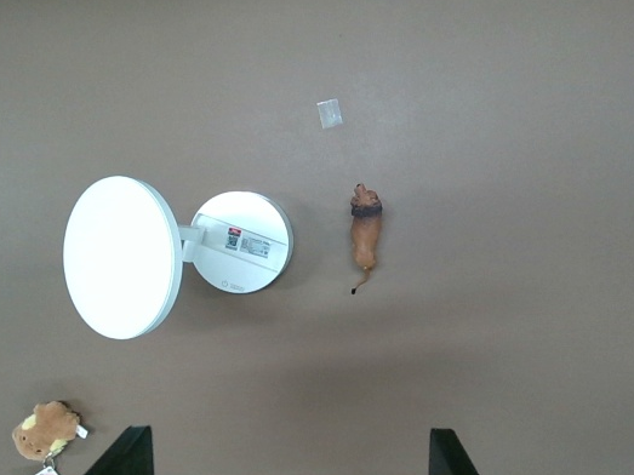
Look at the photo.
Which is farther away in this picture, pixel column 530, row 263 or pixel column 116, row 293? Answer: pixel column 530, row 263
Estimate the camera's range to pixel column 283, row 457. Answer: It's roughly 58.4 centimeters from the lens.
Tell me how far into the scene pixel column 246, row 235 sits, measured from the camera. Answer: About 54.2 centimeters.
